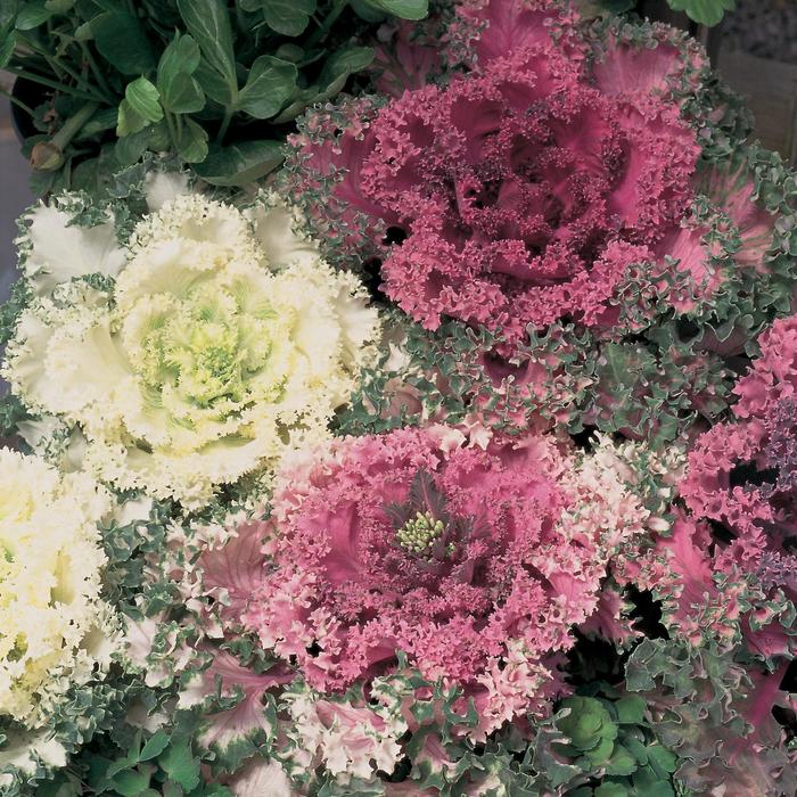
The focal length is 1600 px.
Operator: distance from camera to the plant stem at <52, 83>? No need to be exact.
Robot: It's 1.06 m away.
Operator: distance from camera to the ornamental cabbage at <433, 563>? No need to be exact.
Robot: It's 0.86 m away.
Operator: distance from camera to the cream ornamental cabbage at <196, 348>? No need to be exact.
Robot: It's 0.95 m away.
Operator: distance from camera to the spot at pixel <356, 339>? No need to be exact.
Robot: It's 0.97 m away.
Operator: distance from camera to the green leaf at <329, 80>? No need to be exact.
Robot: It's 1.04 m away.
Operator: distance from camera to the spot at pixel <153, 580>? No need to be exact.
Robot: It's 0.90 m away.
